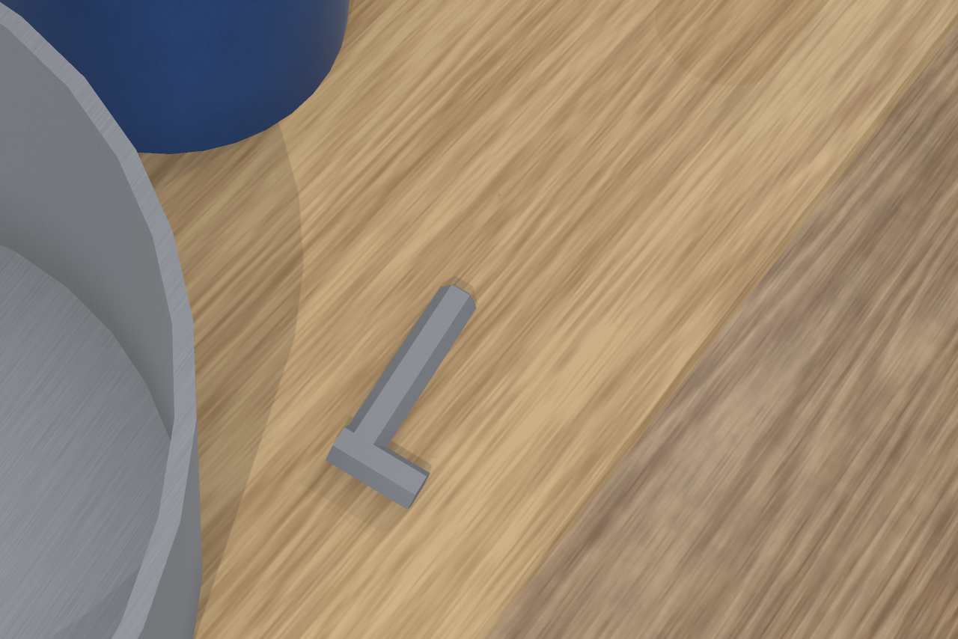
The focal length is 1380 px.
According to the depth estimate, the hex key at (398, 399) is 29.0 cm from the camera.
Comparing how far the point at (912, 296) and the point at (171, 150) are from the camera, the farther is the point at (912, 296).
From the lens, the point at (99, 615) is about 26.7 cm away.
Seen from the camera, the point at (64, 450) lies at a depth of 27.9 cm.
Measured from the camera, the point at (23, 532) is 27.1 cm away.
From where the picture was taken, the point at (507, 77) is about 33.6 cm away.
